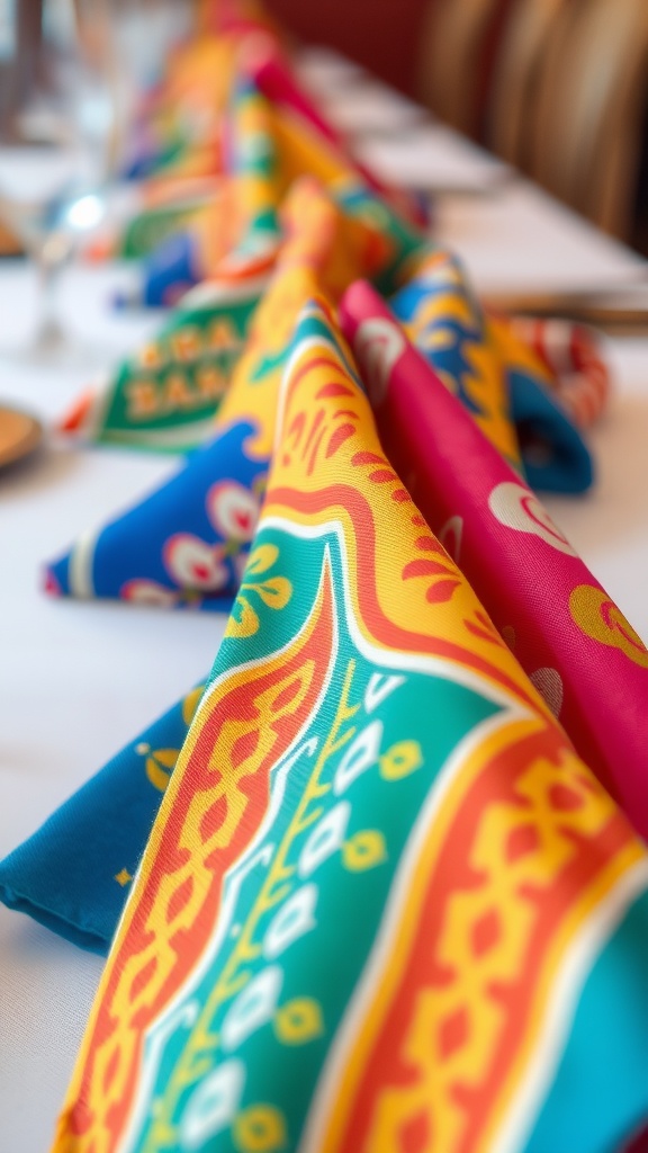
Operator: What's the depth to the folded napkin at pixel 512,556?
[A] 0.607 m [B] 0.354 m
Robot: A
Operator: Seen from the camera, which is farther off, the spot at 402,616 or the blue napkin at pixel 174,534?
[A] the blue napkin at pixel 174,534 [B] the spot at 402,616
Robot: A
Operator: What's the depth of the spot at 235,479 in this frame?
[A] 0.745 m [B] 0.148 m [C] 0.435 m [D] 0.253 m
Robot: A
Operator: how far away is the spot at 563,671 from the camera in this shot
[A] 0.572 m [B] 0.291 m
Robot: A
Operator: What's the camera's distance to the spot at 488,939?
[A] 0.214 m [B] 0.468 m
Robot: B
